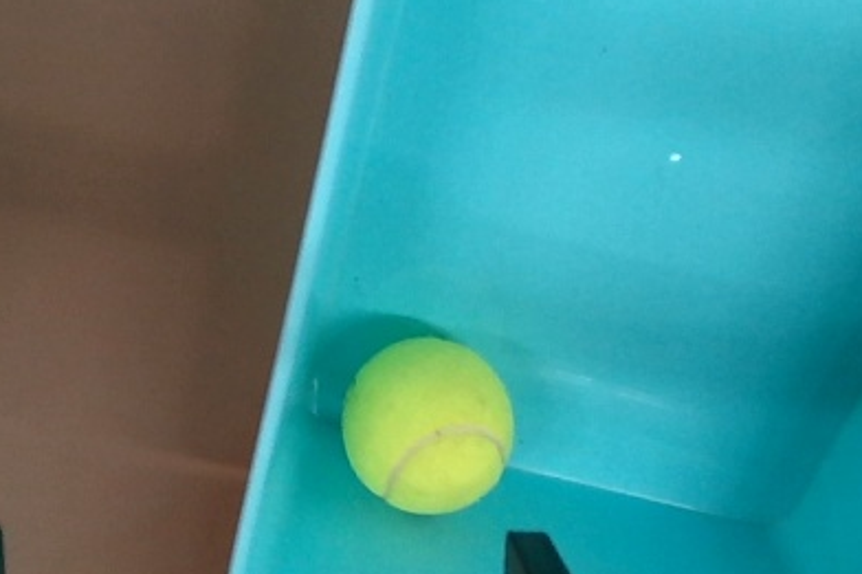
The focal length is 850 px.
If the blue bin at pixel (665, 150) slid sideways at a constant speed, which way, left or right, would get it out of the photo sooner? Right
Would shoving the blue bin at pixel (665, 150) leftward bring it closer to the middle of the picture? Yes
